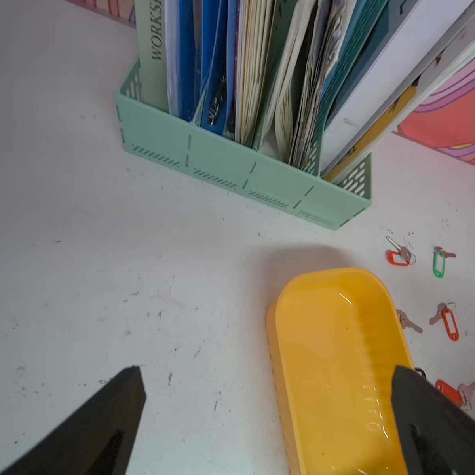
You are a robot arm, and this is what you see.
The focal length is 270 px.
> Quick sanity check: is the glossy yellow plastic tray at pixel [339, 348] closer than 0.5 m to the end effector tips? True or false?
true
